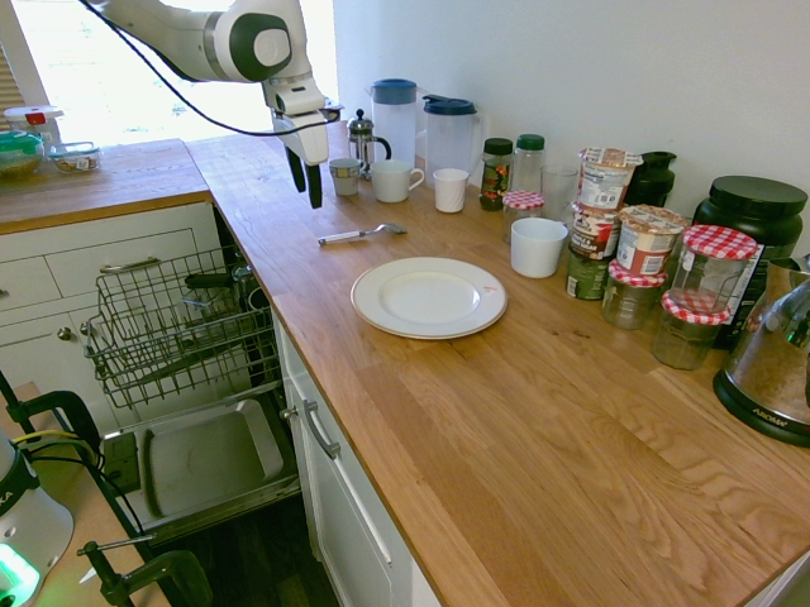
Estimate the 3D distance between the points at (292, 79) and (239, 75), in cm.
10.3
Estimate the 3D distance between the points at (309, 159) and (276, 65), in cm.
14.4
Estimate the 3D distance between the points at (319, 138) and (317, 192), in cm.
11.6
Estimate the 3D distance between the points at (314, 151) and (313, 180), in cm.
7.7
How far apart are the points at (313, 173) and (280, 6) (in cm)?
24.6
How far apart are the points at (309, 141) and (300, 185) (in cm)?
18.4
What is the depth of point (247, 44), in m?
0.66
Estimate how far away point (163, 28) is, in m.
0.67
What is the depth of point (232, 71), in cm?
67.9
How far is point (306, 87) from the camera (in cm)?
76.8
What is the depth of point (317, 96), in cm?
75.4
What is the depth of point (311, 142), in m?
0.77
